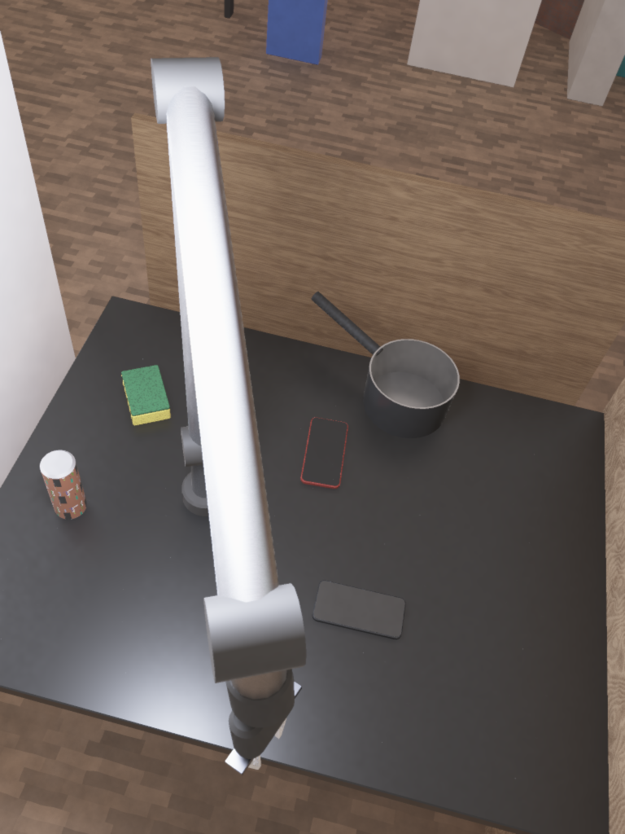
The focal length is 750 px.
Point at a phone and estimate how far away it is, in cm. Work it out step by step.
Pixel: (325, 453)
Edge pixels: (306, 449), (344, 456)
Apparent size = √((344 − 306)² + (456 − 449)²) = 39 px
Physical size ≈ 7.0 cm
Depth = focal length × physical size / apparent size = 750 × 7.0 / 39 = 134.6 cm
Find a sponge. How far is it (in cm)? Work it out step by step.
Pixel: (146, 395)
Edge pixels: (127, 399), (164, 390)
Apparent size = √((164 − 127)² + (399 − 390)²) = 38 px
Physical size ≈ 7.0 cm
Depth = focal length × physical size / apparent size = 750 × 7.0 / 38 = 138.2 cm
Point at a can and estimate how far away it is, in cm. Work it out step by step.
Pixel: (63, 484)
Edge pixels: (48, 490), (79, 479)
Apparent size = √((79 − 48)² + (490 − 479)²) = 33 px
Physical size ≈ 5.0 cm
Depth = focal length × physical size / apparent size = 750 × 5.0 / 33 = 113.6 cm
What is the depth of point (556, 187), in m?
3.107
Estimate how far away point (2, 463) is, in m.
1.551
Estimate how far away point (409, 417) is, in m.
1.376
